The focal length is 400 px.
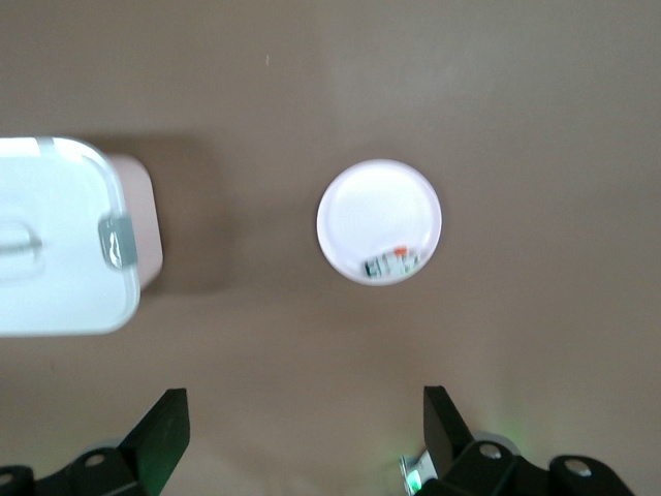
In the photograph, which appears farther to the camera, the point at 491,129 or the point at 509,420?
the point at 509,420

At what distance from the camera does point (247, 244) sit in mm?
628

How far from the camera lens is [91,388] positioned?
715mm

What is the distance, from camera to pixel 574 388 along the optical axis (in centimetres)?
66.7

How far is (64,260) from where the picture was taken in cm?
48.4

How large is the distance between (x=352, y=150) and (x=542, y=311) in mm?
394

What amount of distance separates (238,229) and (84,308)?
0.23m

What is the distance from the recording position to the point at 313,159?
588 millimetres

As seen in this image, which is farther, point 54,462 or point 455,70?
point 54,462

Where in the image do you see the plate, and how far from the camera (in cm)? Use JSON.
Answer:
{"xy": [377, 207], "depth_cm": 59.5}

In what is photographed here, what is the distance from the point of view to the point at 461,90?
1.811ft

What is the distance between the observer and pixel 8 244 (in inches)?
19.03

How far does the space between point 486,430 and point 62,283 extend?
698 mm

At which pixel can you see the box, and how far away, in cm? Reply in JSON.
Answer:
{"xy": [52, 249], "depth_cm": 48.1}

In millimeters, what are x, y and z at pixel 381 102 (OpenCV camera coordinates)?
(68, -207, 562)

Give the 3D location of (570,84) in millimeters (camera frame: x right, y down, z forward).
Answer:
(326, -227, 543)

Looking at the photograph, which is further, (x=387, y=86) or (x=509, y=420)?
(x=509, y=420)

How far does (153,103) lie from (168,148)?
0.213 ft

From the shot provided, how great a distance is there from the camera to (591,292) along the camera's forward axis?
2.038 feet
